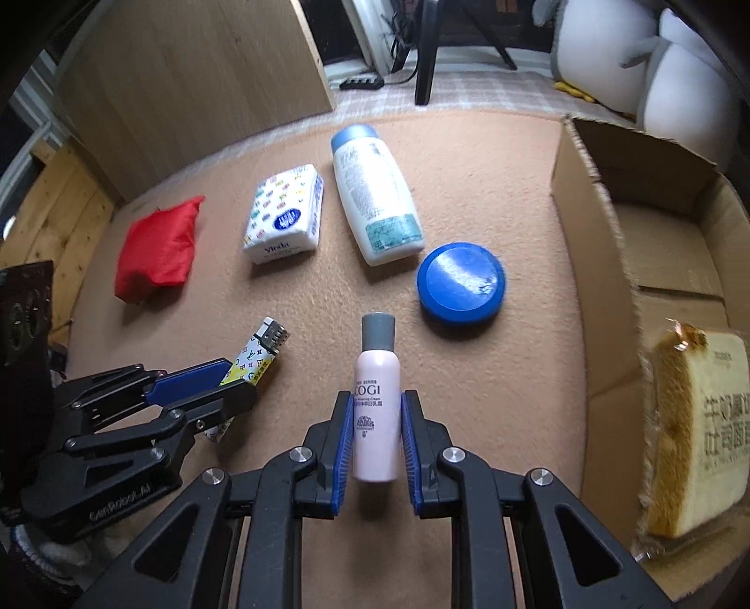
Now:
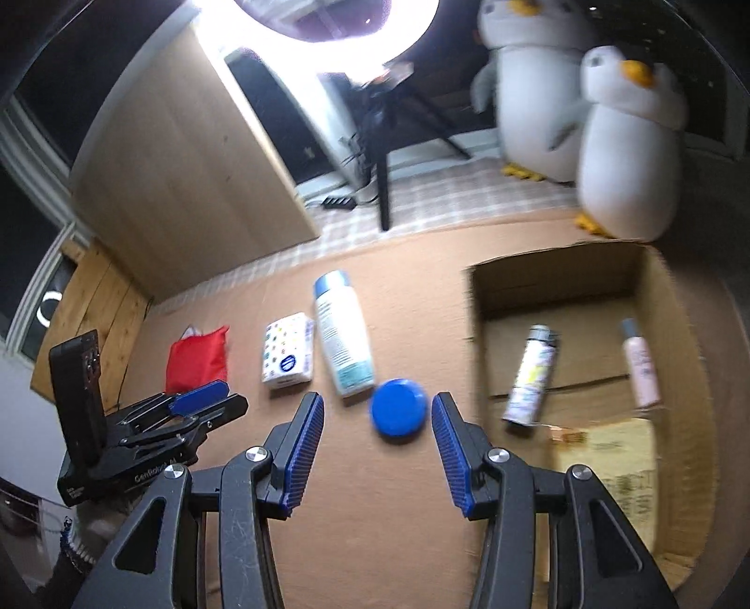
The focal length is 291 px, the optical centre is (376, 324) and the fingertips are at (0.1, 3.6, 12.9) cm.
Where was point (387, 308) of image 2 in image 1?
[432, 170]
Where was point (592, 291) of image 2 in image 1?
[668, 204]
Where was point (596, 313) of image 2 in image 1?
[675, 226]
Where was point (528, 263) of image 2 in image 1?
[625, 142]
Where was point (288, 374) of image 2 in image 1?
[286, 233]
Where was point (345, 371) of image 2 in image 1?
[378, 226]
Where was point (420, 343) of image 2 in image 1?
[483, 208]
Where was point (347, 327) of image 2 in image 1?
[379, 177]
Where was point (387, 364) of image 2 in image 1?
[438, 229]
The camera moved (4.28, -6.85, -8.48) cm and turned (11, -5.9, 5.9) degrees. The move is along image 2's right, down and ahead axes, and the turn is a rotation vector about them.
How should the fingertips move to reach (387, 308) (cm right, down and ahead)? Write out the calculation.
In image 1: (432, 170)
Lens distortion: too large to triangulate
Depth ≈ 29.9 cm
Right of the camera = (x - centre x) · depth / focal length = (387 - 376) · 29.9 / 291 = 1.1 cm
Down from the camera = (y - centre y) · depth / focal length = (308 - 324) · 29.9 / 291 = -1.6 cm
Offset = (right, down, depth) - fingertips = (1.1, -1.6, 29.9) - (0.1, 3.6, 12.9) = (1.0, -5.2, 17.0) cm
Between the fingers? no
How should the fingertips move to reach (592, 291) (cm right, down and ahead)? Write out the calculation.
In image 1: (668, 204)
Lens distortion: too large to triangulate
Depth ≈ 20.3 cm
Right of the camera ≈ 19.1 cm
Down from the camera ≈ -2.9 cm
Offset = (right, down, depth) - fingertips = (19.1, -2.9, 20.3) - (0.1, 3.6, 12.9) = (19.0, -6.5, 7.4) cm
Between the fingers? no
